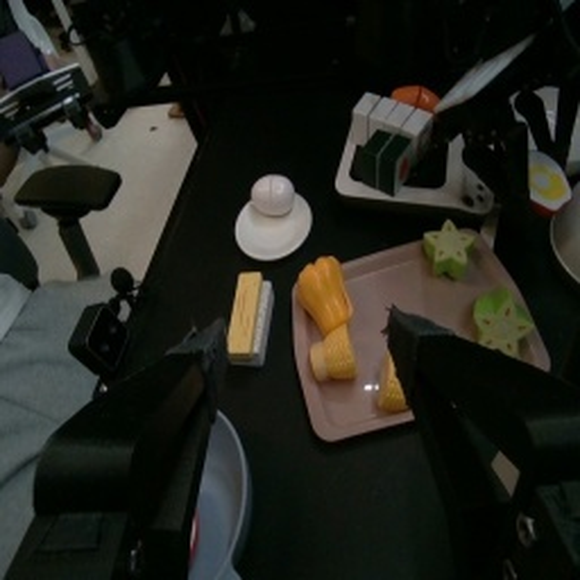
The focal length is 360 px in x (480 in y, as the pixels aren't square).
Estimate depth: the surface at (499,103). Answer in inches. The surface at (499,103) sits about 12.5 inches away.
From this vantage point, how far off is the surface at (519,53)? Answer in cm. The depth is 28.6 centimeters.
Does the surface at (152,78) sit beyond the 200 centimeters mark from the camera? Nope.
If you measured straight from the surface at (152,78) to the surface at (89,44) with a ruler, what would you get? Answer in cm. 12.4 centimeters or so.
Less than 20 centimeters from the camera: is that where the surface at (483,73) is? Nope.
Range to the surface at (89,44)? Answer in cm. About 70.5 centimeters.
